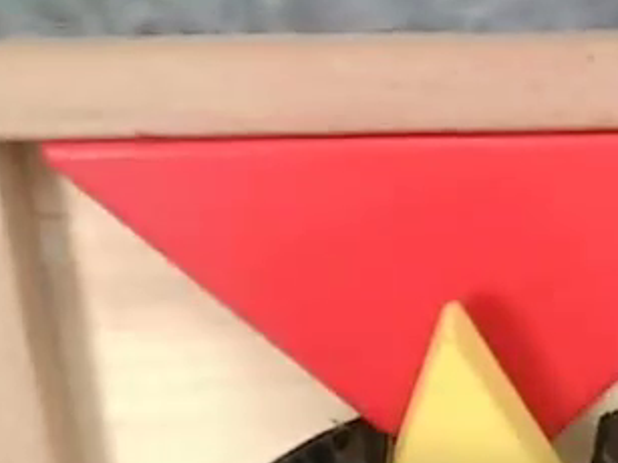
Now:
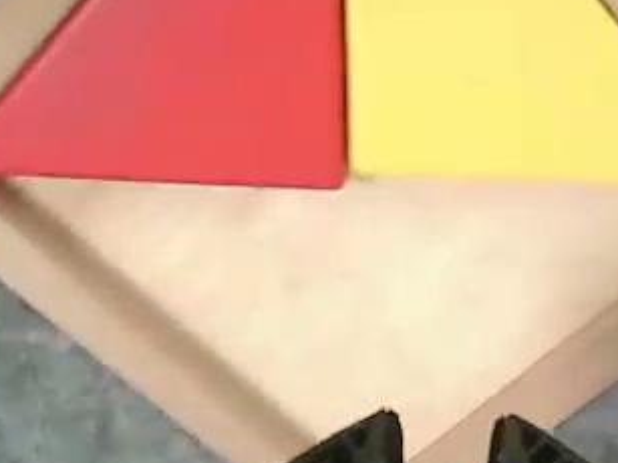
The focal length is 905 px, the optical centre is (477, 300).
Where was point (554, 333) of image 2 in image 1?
out of view
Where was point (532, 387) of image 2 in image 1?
out of view
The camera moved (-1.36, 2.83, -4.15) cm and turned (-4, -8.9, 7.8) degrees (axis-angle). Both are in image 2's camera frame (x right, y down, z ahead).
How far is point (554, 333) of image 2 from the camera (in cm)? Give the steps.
Match in image 1: out of view, so can't triangulate
Depth ≈ 17.7 cm
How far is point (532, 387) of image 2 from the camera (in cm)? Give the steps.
Match in image 1: out of view, so can't triangulate
Depth ≈ 17.6 cm
